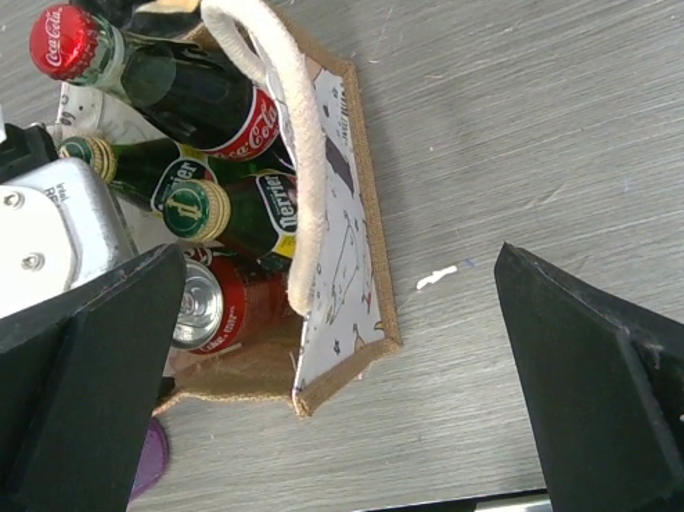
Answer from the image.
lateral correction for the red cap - left
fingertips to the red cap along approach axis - 3.3 in
